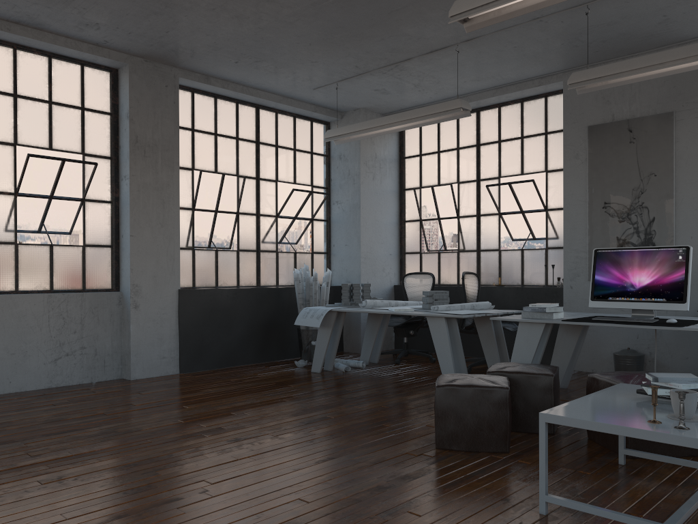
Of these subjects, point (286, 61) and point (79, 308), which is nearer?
point (79, 308)

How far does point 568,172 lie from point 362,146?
2706mm

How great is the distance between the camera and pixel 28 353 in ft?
18.2

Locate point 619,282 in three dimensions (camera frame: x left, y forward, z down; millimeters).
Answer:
(-2092, 4665, 30)

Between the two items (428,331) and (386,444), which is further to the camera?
(428,331)

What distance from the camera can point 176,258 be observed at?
253 inches

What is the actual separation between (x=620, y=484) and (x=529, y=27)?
13.4 ft

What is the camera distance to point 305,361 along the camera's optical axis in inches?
273

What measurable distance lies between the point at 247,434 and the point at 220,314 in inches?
118

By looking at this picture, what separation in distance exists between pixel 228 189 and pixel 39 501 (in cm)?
478

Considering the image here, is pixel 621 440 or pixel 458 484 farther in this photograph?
pixel 621 440

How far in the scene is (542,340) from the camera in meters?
4.87

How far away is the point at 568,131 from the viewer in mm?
6604

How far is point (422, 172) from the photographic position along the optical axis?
8358mm

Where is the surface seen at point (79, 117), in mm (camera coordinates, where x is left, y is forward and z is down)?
(2655, 5951, -1586)

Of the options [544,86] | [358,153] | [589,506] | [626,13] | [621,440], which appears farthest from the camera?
[358,153]

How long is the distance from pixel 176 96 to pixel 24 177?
1.78 metres

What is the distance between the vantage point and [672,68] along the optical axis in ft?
15.0

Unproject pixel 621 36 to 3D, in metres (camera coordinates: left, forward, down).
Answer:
(-2.54, 5.64, -2.26)

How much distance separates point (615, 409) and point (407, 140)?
6.39 meters

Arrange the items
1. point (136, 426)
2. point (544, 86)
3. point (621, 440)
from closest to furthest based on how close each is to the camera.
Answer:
1. point (621, 440)
2. point (136, 426)
3. point (544, 86)

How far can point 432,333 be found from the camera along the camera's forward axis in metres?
5.45

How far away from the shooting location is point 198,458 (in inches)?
137
